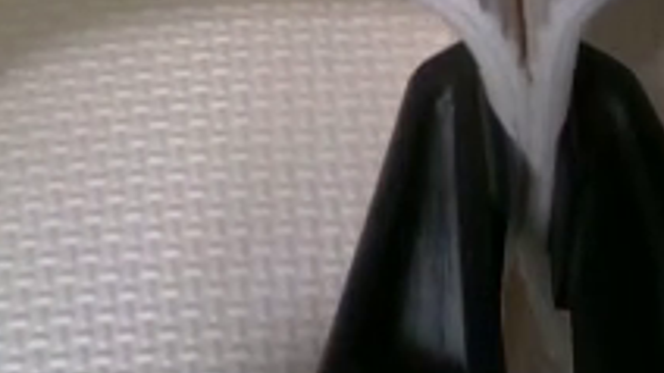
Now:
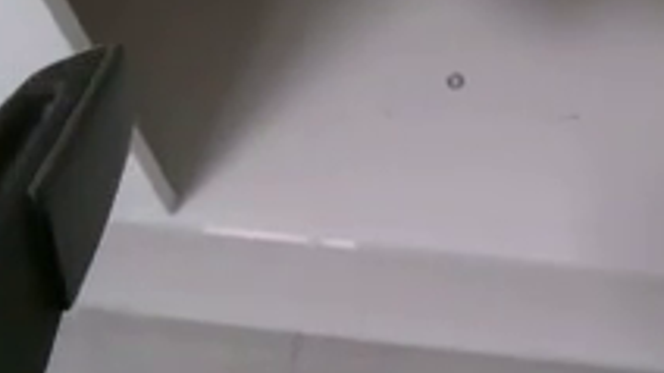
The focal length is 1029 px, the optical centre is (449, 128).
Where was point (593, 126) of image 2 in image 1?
out of view
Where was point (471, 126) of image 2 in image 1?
out of view
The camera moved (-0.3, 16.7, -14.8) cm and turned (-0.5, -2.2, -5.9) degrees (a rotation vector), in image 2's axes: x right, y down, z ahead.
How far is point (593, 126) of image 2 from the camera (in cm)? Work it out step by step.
Same point in image 1: out of view, so can't triangulate
Estimated depth: about 41.3 cm
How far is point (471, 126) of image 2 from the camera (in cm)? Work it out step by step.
Same point in image 1: out of view, so can't triangulate
Estimated depth: about 41.4 cm
